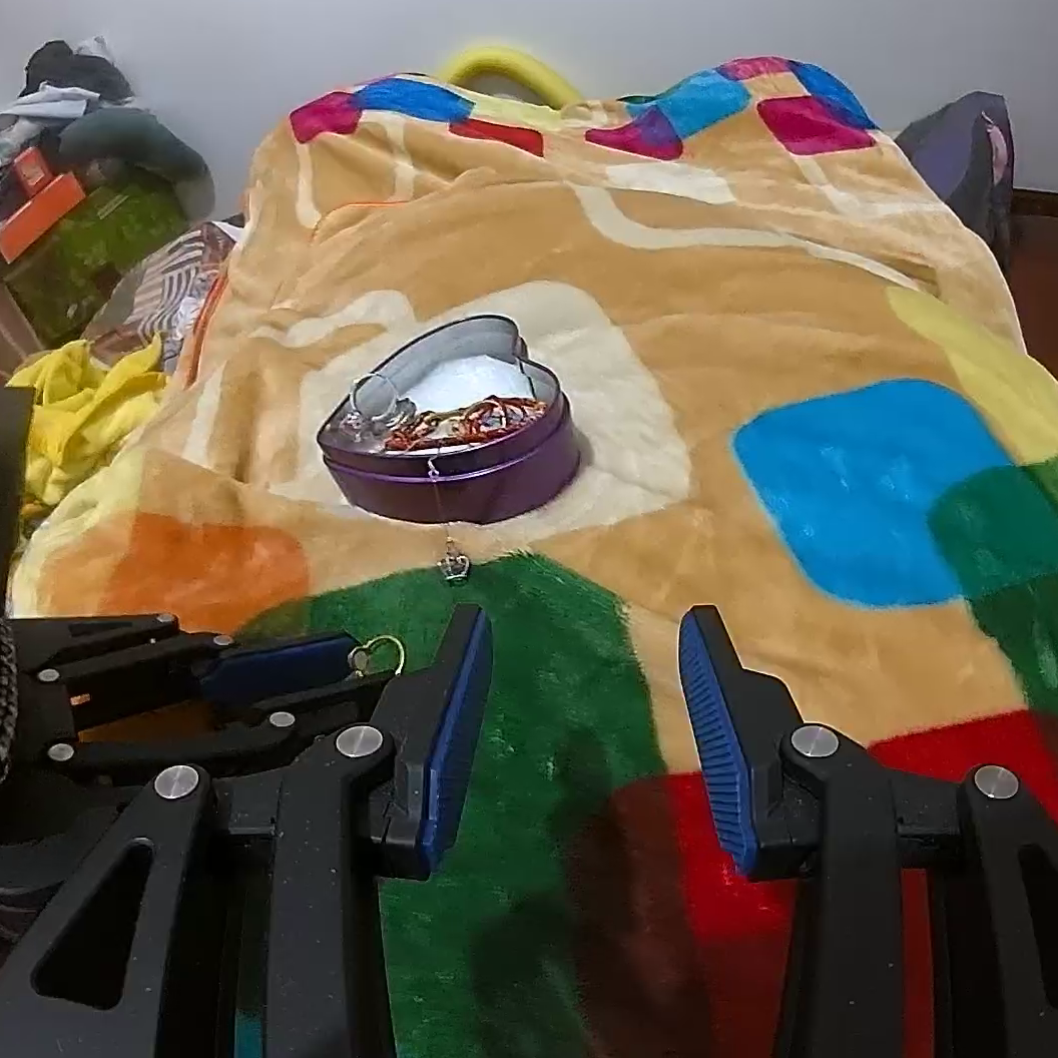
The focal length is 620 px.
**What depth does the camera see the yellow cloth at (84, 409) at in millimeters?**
484

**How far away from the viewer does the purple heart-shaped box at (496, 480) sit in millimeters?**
214

